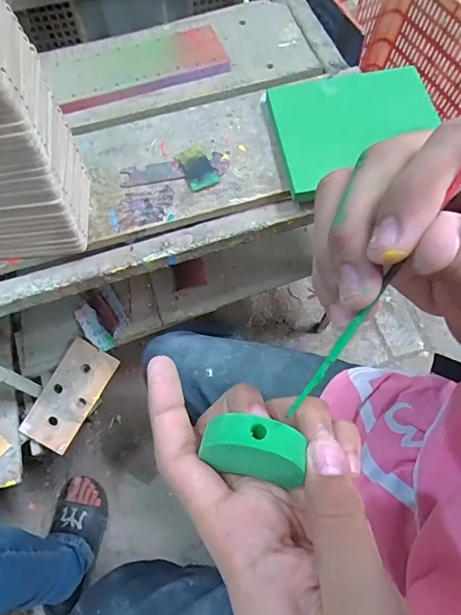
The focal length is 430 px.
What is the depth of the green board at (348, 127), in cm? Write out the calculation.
Edges: (279, 147), (433, 106)
Real size: about 20.3 cm
Size in pixels = sqrt((433 - 279)^2 + (147 - 106)^2) = 159 px
Distance = focal length * real size / size in pixels = 430 * 20.3 / 159 = 54.9 cm
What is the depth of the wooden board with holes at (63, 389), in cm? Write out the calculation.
Edges: (98, 350), (39, 444)
Real size: about 19.8 cm
Size in pixels = sqrt((98 - 39)^2 + (444 - 350)^2) = 111 px
Distance = focal length * real size / size in pixels = 430 * 19.8 / 111 = 76.7 cm
